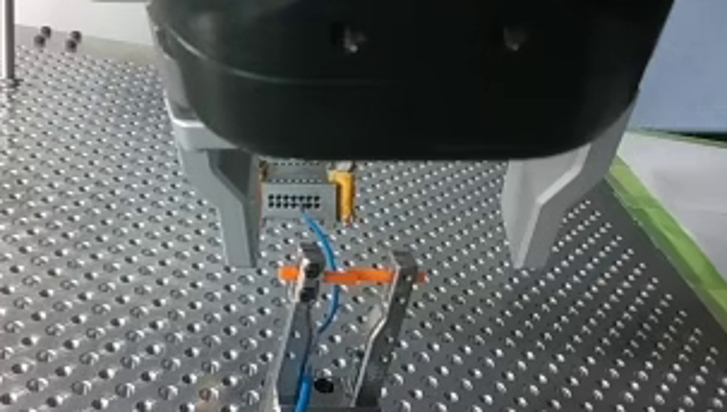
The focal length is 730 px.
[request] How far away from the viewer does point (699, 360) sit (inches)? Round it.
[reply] Maybe 19 in.
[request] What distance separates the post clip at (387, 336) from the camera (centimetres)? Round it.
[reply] Somewhere near 19 cm.
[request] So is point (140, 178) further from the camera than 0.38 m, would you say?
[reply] yes
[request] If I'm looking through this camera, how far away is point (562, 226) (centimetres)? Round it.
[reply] Somewhere near 61 cm.
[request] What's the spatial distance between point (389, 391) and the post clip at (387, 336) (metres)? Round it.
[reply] Estimated: 0.21 m.
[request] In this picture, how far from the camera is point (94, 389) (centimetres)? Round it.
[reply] Approximately 34 cm.
